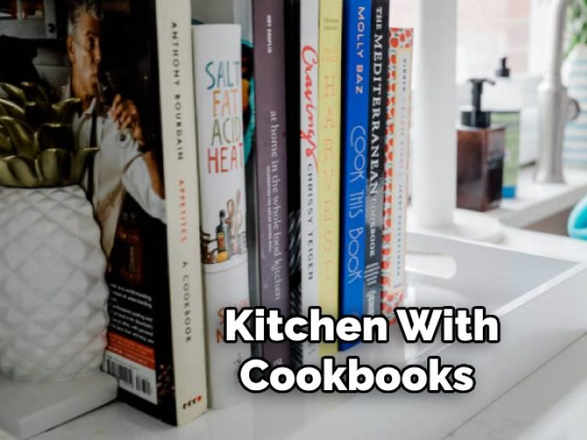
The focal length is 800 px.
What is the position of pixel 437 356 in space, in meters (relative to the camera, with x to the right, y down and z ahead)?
(0.10, 0.10, 0.57)

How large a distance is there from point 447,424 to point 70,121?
330 millimetres

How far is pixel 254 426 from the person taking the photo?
496 mm

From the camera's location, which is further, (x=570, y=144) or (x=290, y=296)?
(x=570, y=144)

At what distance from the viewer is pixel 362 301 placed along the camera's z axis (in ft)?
2.01

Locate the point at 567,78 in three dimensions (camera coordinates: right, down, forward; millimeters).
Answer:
(573, -296, 1644)

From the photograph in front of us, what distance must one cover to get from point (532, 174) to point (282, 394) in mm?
1131

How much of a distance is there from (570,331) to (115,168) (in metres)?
0.44

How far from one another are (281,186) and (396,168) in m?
0.13

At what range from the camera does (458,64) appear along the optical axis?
1.70m

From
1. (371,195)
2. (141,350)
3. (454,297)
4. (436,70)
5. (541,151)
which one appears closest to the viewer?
(141,350)

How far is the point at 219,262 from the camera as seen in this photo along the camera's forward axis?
0.50 metres

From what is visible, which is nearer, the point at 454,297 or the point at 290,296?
the point at 290,296

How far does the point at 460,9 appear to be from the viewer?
1679 mm

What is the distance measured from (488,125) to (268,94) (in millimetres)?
751

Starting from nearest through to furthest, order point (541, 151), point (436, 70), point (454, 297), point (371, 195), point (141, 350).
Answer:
point (141, 350)
point (371, 195)
point (454, 297)
point (436, 70)
point (541, 151)

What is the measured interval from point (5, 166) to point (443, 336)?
338 millimetres

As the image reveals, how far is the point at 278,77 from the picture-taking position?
0.51 meters

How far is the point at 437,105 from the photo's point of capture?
98 centimetres

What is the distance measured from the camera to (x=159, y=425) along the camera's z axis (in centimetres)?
50

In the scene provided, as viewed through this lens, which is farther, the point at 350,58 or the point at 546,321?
the point at 546,321

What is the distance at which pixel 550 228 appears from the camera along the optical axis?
133 centimetres

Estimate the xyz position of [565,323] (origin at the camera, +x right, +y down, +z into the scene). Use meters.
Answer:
(0.24, 0.09, 0.70)
